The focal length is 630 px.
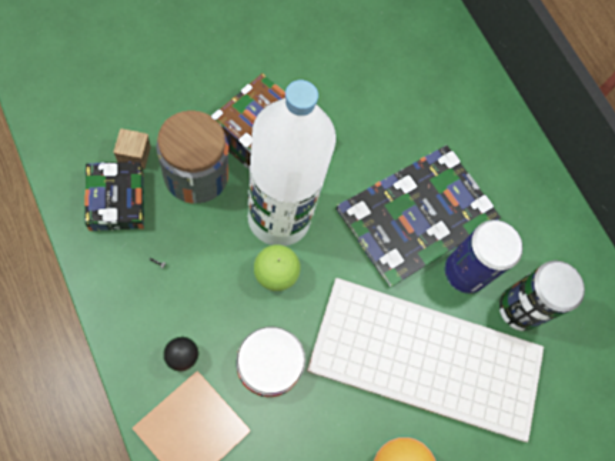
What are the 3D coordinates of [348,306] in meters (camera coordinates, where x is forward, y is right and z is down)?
(0.842, 0.055, 0.101)

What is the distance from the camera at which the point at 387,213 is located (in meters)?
0.90

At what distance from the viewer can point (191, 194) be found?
85.2cm

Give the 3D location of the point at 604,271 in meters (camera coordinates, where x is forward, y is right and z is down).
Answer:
(0.918, 0.441, 0.061)

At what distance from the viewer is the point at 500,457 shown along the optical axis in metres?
0.81

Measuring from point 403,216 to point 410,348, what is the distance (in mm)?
190

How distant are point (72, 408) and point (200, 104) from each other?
84.7 cm

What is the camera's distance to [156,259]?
2.794ft

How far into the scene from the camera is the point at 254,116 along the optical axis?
0.87 meters

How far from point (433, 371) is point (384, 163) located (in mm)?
314

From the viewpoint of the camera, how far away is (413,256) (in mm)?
878

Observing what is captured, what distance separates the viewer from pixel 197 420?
0.78 m

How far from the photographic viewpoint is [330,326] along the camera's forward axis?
827 millimetres

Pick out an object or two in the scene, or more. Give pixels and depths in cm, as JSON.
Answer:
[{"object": "bottle", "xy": [288, 164], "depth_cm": 65.5}, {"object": "jar", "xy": [193, 156], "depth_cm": 79.2}, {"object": "can", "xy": [483, 256], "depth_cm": 77.2}, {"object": "book", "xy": [417, 214], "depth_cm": 90.2}]
